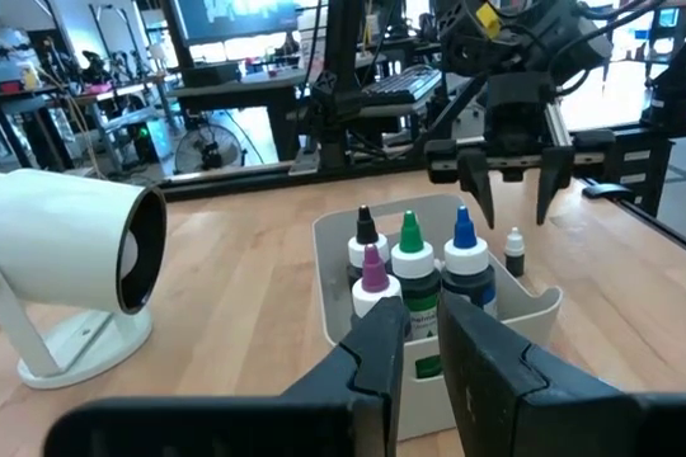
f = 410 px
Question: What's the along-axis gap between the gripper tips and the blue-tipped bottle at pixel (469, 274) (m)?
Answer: 0.140 m.

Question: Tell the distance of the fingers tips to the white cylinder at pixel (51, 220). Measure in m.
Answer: 0.303 m.

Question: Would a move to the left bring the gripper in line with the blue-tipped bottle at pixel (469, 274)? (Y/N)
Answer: N.

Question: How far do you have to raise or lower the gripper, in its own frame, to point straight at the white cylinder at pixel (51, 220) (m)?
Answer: 0.034 m down.

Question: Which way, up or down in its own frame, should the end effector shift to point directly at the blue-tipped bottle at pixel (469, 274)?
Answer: Down.

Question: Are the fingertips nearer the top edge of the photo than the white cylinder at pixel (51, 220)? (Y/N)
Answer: N.

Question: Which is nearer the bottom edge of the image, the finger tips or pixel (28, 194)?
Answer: The finger tips.

